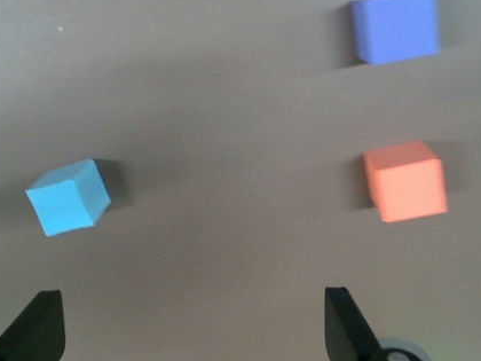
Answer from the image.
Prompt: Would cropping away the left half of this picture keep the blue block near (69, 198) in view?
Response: no

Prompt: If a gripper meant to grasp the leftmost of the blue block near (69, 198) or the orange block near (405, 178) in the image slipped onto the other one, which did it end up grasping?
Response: the orange block

